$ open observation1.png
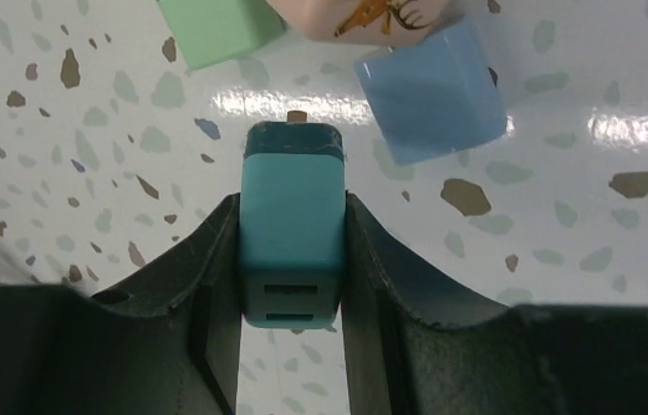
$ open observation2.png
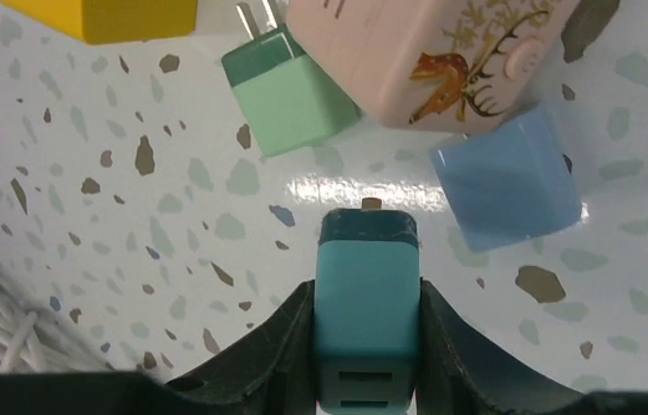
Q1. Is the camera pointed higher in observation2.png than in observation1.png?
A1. Yes.

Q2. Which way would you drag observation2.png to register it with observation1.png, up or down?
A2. Up.

